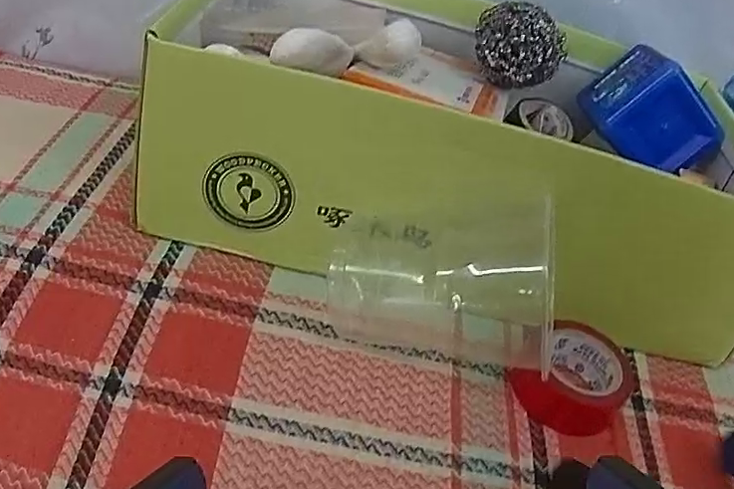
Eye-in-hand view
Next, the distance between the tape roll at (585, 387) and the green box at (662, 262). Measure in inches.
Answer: ~2.5 inches
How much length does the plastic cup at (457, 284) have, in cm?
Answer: ~8.9 centimetres
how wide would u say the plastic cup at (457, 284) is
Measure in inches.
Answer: ~2.2 inches
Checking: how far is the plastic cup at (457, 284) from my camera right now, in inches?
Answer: ~11.6 inches
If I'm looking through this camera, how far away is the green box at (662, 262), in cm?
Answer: ~29.0 centimetres
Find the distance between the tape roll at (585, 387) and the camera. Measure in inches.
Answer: ~10.8 inches
